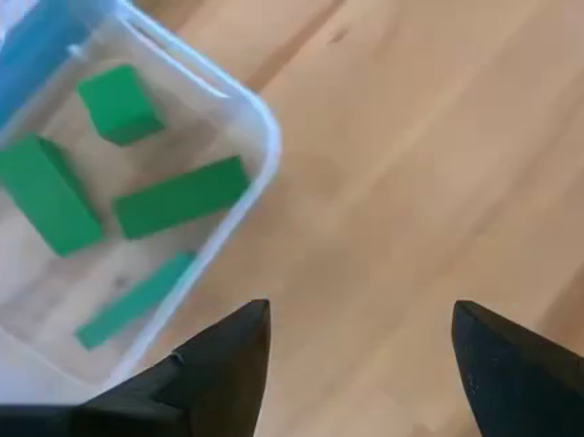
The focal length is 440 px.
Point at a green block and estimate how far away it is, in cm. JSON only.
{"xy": [27, 166], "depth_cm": 23.7}
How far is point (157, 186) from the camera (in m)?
0.24
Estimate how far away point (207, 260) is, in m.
0.26
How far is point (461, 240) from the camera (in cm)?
27.5
